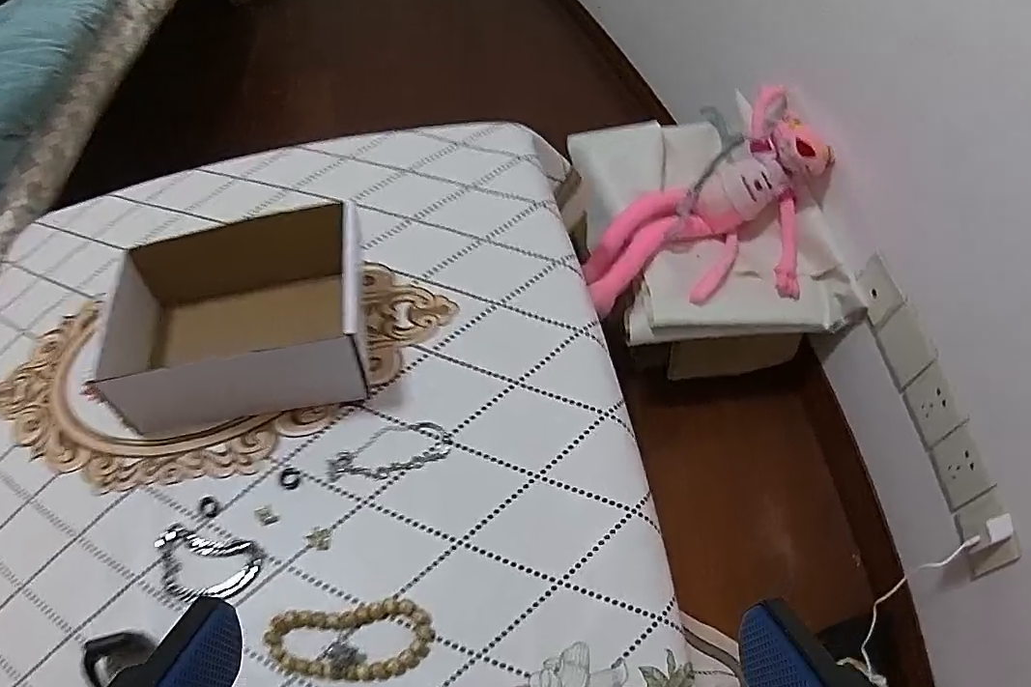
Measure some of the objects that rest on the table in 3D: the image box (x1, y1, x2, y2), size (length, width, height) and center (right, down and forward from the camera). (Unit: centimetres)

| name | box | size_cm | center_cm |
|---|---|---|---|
| white cardboard box | [92, 203, 368, 435] | [19.2, 13.8, 6.9] | [-19.4, -2.4, 38.1] |

